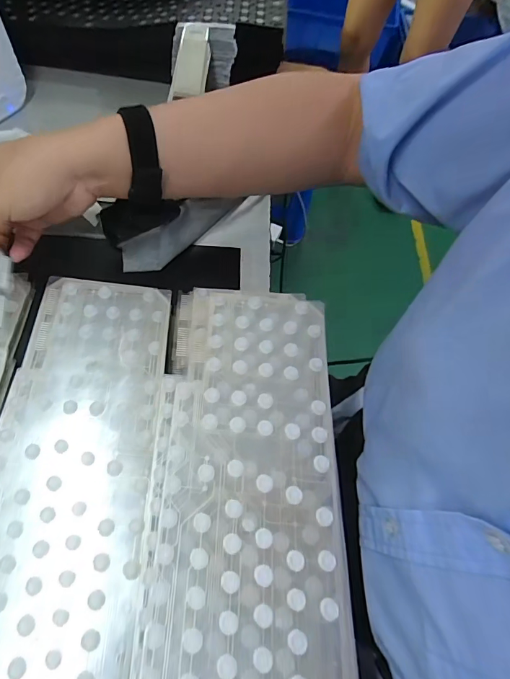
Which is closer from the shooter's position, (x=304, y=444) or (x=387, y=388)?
(x=304, y=444)

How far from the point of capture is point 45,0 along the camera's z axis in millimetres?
463

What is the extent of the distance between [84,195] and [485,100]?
27.6 centimetres

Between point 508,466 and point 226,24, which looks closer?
point 508,466

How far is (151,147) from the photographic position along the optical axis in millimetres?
289

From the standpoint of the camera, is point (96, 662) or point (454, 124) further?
point (454, 124)

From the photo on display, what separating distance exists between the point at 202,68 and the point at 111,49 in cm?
13.8

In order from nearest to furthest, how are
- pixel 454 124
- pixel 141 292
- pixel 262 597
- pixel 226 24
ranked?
pixel 262 597 → pixel 454 124 → pixel 141 292 → pixel 226 24

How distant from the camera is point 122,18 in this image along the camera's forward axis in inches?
18.47

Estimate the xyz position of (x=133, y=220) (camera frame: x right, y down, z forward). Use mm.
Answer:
(-110, -106, 337)

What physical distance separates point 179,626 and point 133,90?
58.3 cm

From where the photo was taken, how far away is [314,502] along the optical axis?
27.7 centimetres

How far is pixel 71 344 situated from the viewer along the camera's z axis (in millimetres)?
299

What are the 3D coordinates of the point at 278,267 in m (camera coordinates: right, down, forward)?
(0.046, -0.182, 1.006)

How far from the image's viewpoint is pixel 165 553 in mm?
241

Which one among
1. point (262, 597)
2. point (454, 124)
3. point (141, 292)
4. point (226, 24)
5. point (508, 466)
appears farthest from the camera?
point (226, 24)

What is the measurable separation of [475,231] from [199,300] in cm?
19.2

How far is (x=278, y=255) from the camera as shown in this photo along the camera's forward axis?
97.5 centimetres

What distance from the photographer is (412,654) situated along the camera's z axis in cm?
26.9

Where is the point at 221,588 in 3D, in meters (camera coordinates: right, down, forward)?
(-0.023, 0.141, 0.242)

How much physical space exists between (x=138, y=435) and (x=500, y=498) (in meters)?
0.21

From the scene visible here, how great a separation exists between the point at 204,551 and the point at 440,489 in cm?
14.0

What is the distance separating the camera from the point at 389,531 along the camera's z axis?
0.29 metres
